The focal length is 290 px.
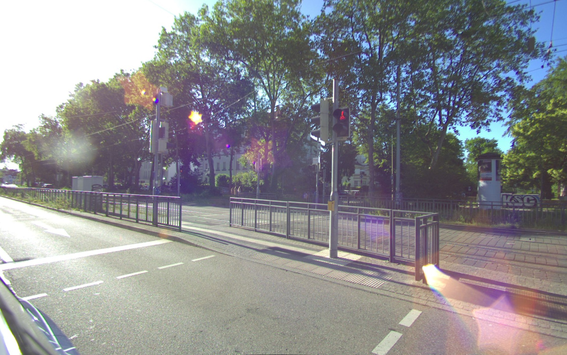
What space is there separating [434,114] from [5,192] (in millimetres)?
44911

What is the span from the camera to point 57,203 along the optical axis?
15908 mm

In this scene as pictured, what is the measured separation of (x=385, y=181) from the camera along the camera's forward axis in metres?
43.8

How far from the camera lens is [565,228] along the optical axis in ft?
33.0

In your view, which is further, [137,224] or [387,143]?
[387,143]

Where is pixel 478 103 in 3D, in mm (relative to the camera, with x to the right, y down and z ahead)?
(12949, -4587, 19105)

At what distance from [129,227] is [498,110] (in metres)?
25.5

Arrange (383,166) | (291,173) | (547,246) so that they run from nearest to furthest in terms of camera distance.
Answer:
1. (547,246)
2. (383,166)
3. (291,173)

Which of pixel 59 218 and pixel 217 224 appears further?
pixel 59 218

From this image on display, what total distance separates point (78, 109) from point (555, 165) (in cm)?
5987

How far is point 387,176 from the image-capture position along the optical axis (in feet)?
149

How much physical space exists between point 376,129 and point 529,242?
56.5 feet

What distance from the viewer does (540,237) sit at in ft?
28.6

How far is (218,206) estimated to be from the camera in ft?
67.1

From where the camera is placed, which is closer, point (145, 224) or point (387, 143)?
point (145, 224)

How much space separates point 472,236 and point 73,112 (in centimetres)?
5265

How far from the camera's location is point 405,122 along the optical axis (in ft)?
82.1

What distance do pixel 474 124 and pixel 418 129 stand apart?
4329mm

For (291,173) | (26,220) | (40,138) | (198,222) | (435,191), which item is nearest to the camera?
(198,222)

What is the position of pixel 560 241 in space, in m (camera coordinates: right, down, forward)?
(7.55, 1.69, 7.89)

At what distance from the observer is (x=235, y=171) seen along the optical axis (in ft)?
206

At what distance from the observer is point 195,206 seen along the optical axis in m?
20.8

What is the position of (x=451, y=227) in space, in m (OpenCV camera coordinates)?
(6.25, 1.79, 10.67)
